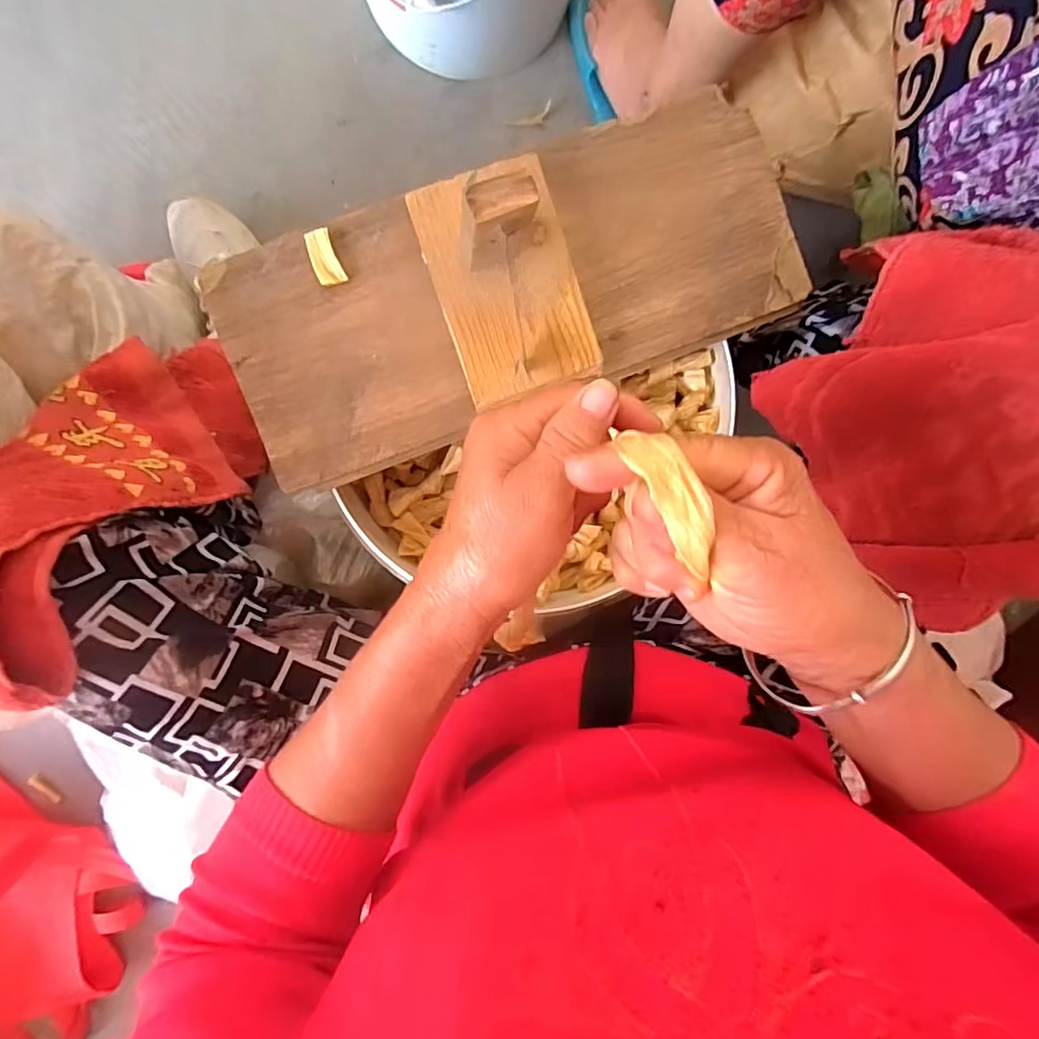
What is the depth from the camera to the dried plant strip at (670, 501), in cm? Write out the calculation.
Opposite edges: (623, 431), (708, 584)
Real size across the view ~ 6.1 cm
Size in the image = sqrt((708 - 623)**2 + (584 - 431)**2) = 175 px
Focal length ~ 580 px
Distance from the camera = focal length * real size / size in the image = 580 * 6.1 / 175 = 20.2 cm
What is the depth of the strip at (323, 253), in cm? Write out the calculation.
Opposite edges: (312, 230), (336, 286)
Real size across the view ~ 4.1 cm
Size in the image = sqrt((336 - 312)**2 + (286 - 230)**2) = 61 px
Distance from the camera = focal length * real size / size in the image = 580 * 4.1 / 61 = 39.0 cm
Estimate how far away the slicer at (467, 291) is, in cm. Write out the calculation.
Opposite edges: (241, 388), (778, 186)
Real size across the view ~ 38.3 cm
Size in the image = sqrt((778 - 241)**2 + (388 - 186)**2) = 574 px
Distance from the camera = focal length * real size / size in the image = 580 * 38.3 / 574 = 38.7 cm
